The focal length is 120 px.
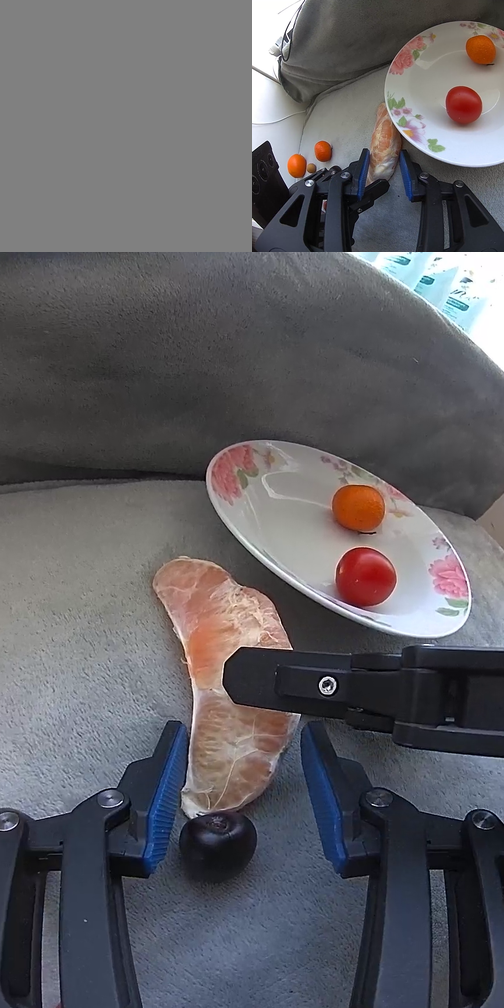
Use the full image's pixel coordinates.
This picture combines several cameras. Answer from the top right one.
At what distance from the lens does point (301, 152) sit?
14.42 inches

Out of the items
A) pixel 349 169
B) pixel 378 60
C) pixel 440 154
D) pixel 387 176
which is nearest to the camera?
pixel 440 154

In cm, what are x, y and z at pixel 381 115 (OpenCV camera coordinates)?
(0.4, -1.2, 13.9)

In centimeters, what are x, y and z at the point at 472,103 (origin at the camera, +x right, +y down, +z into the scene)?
(6.9, -1.6, 6.6)

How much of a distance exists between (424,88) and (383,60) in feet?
0.361

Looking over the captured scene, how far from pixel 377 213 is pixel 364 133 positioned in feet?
0.365

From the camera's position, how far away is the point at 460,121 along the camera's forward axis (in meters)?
0.079

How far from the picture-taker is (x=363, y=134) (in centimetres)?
17.5

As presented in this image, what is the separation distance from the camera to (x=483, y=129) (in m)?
0.067

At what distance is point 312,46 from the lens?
0.149 meters

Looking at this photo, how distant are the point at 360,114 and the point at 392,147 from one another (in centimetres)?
10.0

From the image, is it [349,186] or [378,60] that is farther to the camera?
[378,60]

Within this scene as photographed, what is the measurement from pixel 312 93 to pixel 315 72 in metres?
0.131

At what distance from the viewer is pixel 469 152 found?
61 millimetres

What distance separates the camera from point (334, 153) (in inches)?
8.30

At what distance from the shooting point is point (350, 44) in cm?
15.4

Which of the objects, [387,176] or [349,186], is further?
[387,176]

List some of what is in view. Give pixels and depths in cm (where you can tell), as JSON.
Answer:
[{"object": "orange kumquat", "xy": [480, 49]}, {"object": "red tomato", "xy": [463, 104], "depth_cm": 7.1}, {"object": "plate", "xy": [423, 133], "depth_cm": 9.0}]
